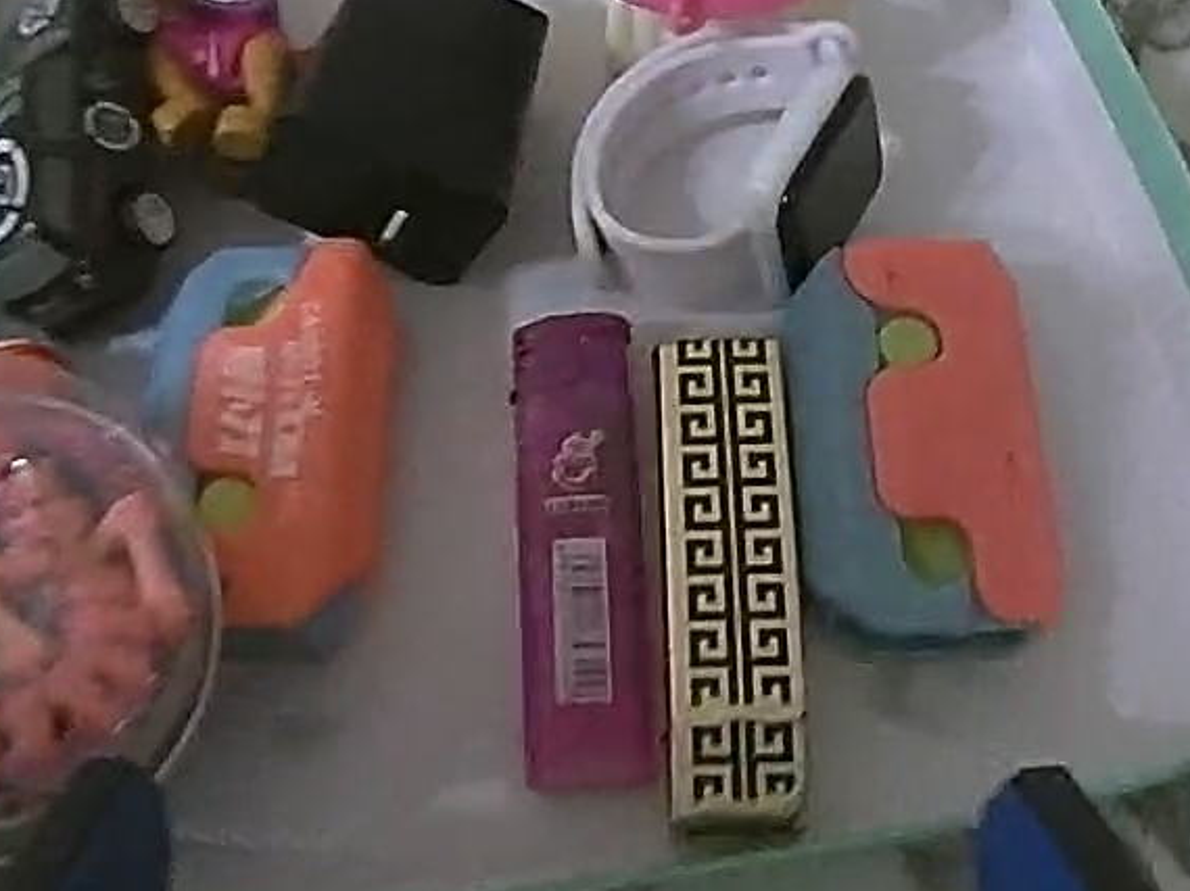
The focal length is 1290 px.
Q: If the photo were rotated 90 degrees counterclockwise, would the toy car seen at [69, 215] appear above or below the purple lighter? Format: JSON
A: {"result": "below"}
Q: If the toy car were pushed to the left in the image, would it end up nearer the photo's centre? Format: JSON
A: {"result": "no"}
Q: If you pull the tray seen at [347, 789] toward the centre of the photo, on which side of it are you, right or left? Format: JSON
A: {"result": "right"}
